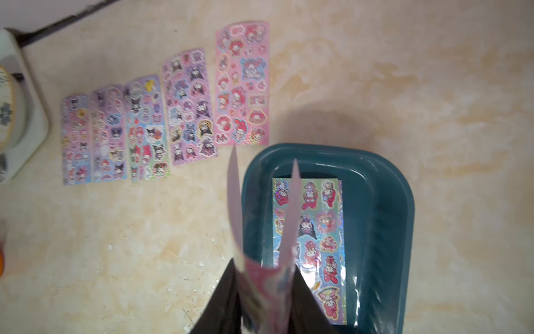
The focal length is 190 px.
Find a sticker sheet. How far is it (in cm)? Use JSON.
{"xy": [242, 41], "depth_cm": 28.3}
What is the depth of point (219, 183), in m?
0.291
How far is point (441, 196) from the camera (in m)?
0.210
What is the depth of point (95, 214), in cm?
36.6
